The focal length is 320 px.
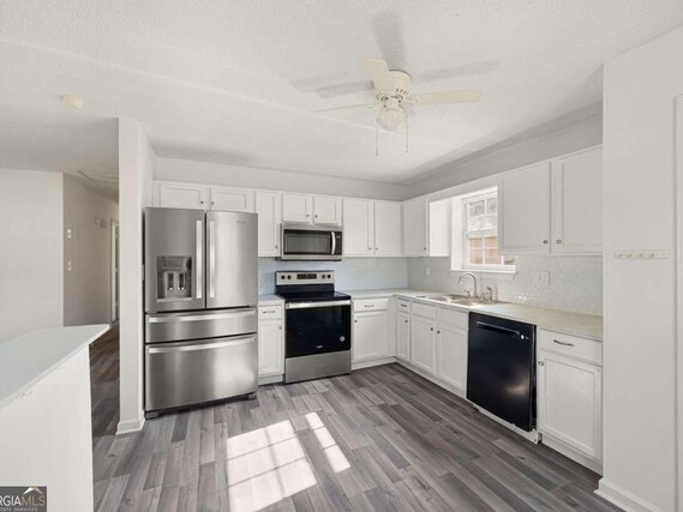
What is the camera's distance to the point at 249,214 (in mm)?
3125

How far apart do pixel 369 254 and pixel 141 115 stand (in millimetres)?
2808

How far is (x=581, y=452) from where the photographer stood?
6.48 ft

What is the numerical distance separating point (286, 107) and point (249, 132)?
0.65m

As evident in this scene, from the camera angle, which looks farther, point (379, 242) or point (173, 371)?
point (379, 242)

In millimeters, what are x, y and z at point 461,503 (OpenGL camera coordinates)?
(667, -1366, -1728)

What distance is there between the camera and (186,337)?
2889 millimetres

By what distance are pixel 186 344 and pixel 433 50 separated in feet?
9.58

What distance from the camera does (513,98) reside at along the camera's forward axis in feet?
7.32

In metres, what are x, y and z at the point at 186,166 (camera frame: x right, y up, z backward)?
(-1.80, 1.05, -3.81)

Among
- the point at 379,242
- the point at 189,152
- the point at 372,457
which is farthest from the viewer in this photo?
the point at 379,242

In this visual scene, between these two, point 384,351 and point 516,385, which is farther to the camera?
point 384,351

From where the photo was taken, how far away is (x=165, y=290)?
9.29 ft

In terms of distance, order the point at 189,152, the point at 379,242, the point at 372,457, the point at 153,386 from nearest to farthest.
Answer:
the point at 372,457 → the point at 153,386 → the point at 189,152 → the point at 379,242

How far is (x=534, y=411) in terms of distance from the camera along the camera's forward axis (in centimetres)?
224

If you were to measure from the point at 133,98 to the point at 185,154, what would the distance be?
1.26 m

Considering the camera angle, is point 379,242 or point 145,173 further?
point 379,242

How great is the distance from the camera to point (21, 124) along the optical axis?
2846mm

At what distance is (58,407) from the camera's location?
3.94 ft

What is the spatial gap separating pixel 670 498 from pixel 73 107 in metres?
4.34

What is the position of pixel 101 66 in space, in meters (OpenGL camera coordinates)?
(-1.41, 1.12, -1.94)

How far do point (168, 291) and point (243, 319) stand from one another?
689 millimetres

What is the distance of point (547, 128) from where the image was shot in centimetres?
275
